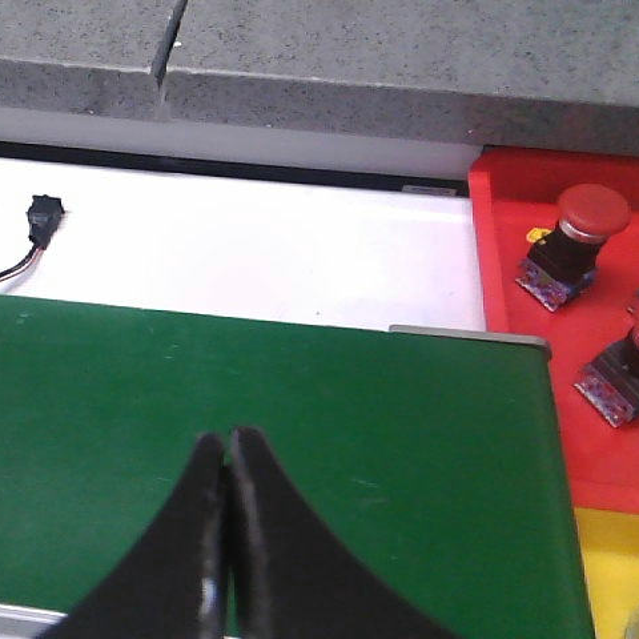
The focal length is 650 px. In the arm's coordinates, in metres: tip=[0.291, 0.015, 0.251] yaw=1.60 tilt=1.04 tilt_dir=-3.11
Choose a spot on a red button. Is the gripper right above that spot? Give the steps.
Red button: at (593, 209)
Where the gripper would land: below the picture
Error right in the picture ≈ 0.195 m
Error up in the picture ≈ 0.218 m
Picture right, in the arm's axes = (cos(yaw), sin(yaw)) = (cos(1.60), sin(1.60)) = (-0.029, 1.000)
Picture up, in the arm's axes = (-sin(yaw), cos(yaw)) = (-1.000, -0.029)
Move = error right * picture right + error up * picture up = 0.195 * (-0.029, 1.000) + 0.218 * (-1.000, -0.029) = (-0.224, 0.189) m
Target = tip + move = (0.291, 0.015) + (-0.224, 0.189) = (0.067, 0.204) m
Length of the move = sqrt((-0.224)^2 + 0.189^2) = 0.293 m
Lined up (within 0.02 m)? 0.293 >= 0.02, so no
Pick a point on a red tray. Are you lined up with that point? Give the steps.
Red tray: at (515, 183)
Where the gripper would land: below the picture
Error right in the picture ≈ 0.194 m
Error up in the picture ≈ 0.302 m
Picture right, in the arm's axes = (cos(yaw), sin(yaw)) = (cos(1.60), sin(1.60)) = (-0.029, 1.000)
Picture up, in the arm's axes = (-sin(yaw), cos(yaw)) = (-1.000, -0.029)
Move = error right * picture right + error up * picture up = 0.194 * (-0.029, 1.000) + 0.302 * (-1.000, -0.029) = (-0.308, 0.185) m
Target = tip + move = (0.291, 0.015) + (-0.308, 0.185) = (-0.017, 0.200) m
Length of the move = sqrt((-0.308)^2 + 0.185^2) = 0.359 m
Lined up (within 0.02 m)? 0.359 >= 0.02, so no
